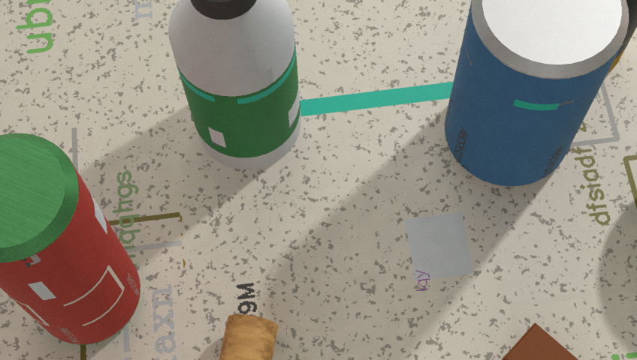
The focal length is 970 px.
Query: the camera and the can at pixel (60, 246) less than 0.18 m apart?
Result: no
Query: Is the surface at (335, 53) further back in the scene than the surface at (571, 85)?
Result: yes
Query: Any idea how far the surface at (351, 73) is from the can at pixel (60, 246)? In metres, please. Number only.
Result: 0.220
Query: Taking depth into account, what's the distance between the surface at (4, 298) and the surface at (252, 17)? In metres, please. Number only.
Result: 0.198
